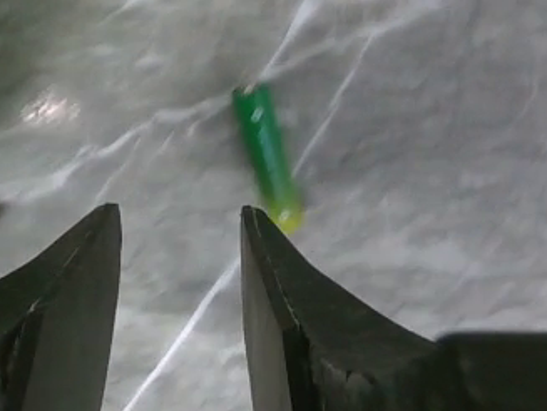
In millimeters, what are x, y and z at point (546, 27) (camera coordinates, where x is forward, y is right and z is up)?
(176, 71, 47)

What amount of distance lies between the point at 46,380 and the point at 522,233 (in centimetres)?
15.9

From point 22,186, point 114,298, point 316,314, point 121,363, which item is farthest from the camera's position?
point 121,363

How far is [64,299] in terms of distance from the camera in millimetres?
94

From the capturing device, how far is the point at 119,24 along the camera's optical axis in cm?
16.7

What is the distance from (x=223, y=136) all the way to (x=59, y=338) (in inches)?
3.95

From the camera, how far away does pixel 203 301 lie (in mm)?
209

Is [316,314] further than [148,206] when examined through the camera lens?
No

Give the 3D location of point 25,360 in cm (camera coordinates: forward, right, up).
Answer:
(7.6, -2.9, -1.8)

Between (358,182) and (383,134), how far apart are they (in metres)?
0.02

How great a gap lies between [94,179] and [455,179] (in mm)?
104

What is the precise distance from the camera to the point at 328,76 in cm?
17.8

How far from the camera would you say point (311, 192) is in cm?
19.4

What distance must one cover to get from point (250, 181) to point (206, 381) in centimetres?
7.5

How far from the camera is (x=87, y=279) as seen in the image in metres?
0.11

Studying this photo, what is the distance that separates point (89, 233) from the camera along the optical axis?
0.12m

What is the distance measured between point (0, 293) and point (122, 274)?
11.1 cm

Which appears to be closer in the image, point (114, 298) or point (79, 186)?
point (114, 298)

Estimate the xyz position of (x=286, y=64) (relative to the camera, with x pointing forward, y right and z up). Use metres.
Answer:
(0.175, 0.003, 0.038)

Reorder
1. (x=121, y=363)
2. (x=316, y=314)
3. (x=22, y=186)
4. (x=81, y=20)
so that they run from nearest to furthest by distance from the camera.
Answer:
1. (x=316, y=314)
2. (x=81, y=20)
3. (x=22, y=186)
4. (x=121, y=363)

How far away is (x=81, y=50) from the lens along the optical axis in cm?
16.9

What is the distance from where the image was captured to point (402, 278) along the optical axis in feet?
0.69
